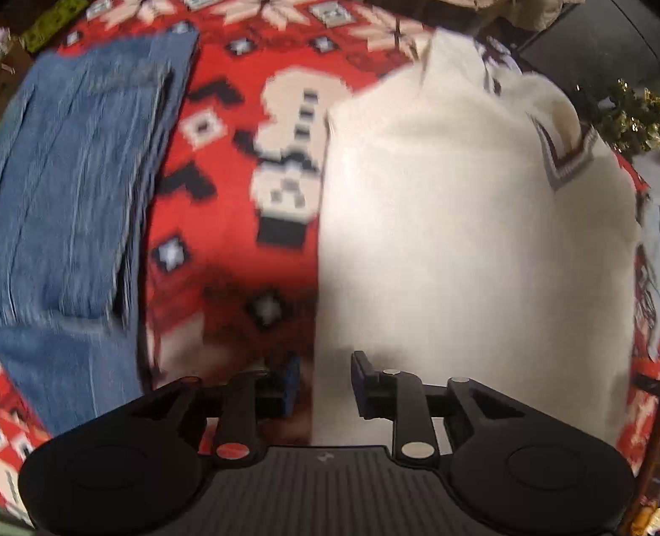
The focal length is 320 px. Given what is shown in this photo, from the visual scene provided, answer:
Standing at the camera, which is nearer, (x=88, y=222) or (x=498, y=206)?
(x=88, y=222)

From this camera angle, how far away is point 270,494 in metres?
0.046

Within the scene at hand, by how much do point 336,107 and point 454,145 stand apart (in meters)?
0.095

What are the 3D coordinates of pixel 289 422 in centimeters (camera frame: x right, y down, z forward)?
(-2.5, 9.6, 17.8)

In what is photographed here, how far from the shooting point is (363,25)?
0.233 meters

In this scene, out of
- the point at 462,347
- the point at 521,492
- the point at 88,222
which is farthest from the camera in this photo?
the point at 462,347

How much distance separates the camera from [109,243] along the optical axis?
139 millimetres

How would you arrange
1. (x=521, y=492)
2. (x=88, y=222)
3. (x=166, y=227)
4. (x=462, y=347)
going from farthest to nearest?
(x=462, y=347) > (x=166, y=227) > (x=88, y=222) > (x=521, y=492)

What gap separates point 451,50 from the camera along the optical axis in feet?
0.708

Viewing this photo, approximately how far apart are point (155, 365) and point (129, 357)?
23 mm

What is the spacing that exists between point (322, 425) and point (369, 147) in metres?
0.191

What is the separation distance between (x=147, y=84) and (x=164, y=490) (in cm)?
21.2

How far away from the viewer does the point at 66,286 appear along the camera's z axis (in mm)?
129

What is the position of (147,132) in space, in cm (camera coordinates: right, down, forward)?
(-10.9, -8.3, 15.2)

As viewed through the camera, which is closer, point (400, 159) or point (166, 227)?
point (166, 227)

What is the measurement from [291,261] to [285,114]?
0.106 metres

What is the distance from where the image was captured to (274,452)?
5.9cm

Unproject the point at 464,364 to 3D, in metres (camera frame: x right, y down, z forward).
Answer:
(0.098, 0.069, 0.206)

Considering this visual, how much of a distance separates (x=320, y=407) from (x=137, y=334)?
12.0cm

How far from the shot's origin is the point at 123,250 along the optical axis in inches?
5.57

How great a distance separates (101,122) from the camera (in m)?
0.142

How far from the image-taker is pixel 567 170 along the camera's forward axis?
237 millimetres
